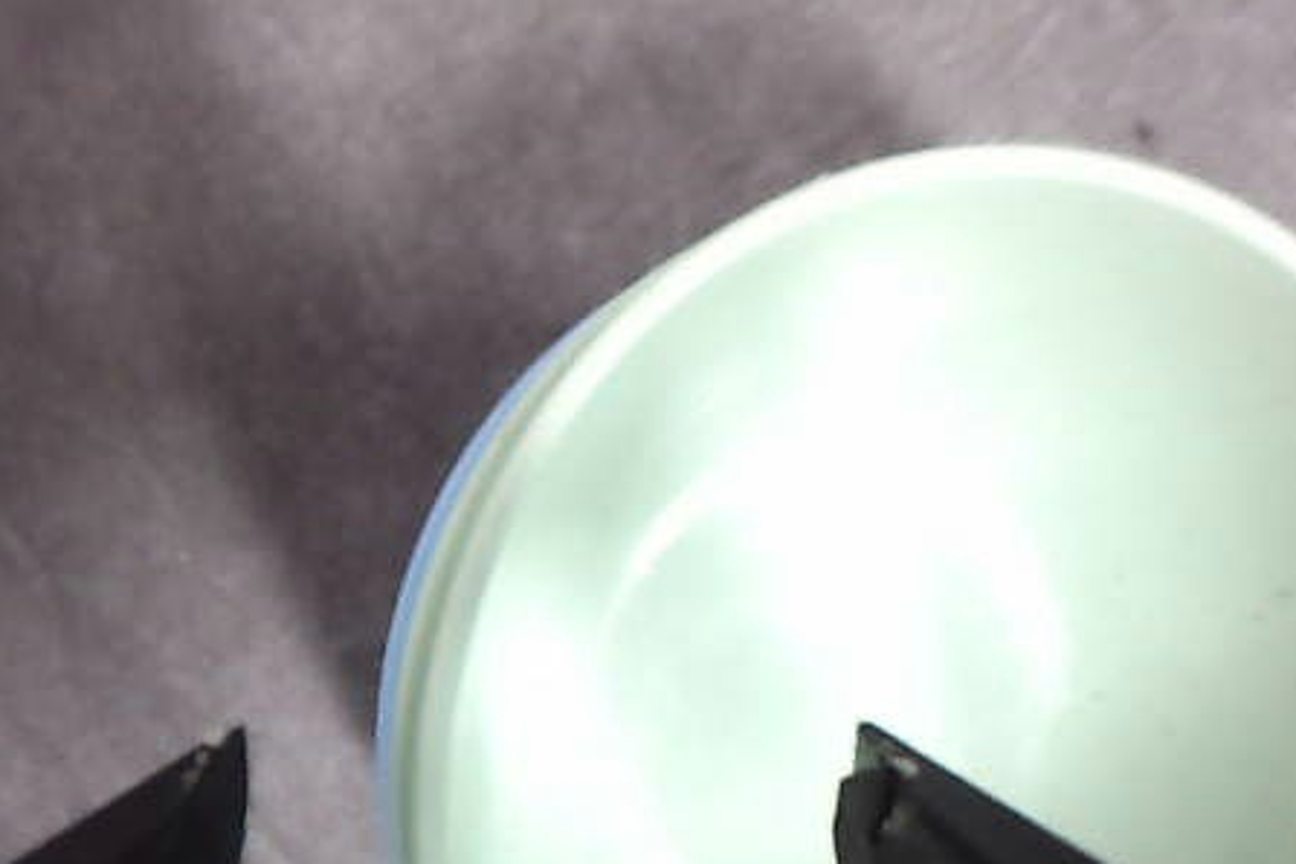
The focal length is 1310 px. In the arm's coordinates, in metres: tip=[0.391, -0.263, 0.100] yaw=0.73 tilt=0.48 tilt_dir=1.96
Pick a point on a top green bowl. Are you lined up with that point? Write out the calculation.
Top green bowl: pixel (932, 624)
Where the gripper would land: (483, 730)
Error right in the image ~ 0.078 m
Error up in the image ~ 0.015 m
Image right, in the arm's axes = (cos(yaw), sin(yaw)) = (cos(0.73), sin(0.73)) = (0.745, 0.667)
Image up, in the arm's axes = (-sin(yaw), cos(yaw)) = (-0.667, 0.745)
Move = error right * image right + error up * image up = 0.078 * (0.745, 0.667) + 0.015 * (-0.667, 0.745) = (0.048, 0.063) m
New position = tip + move = (0.391, -0.263) + (0.048, 0.063) = (0.439, -0.200) m
Distance to move = sqrt(0.048**2 + 0.063**2) = 0.079 m
Lined up (within 0.02 m)? 0.079 >= 0.02, so no
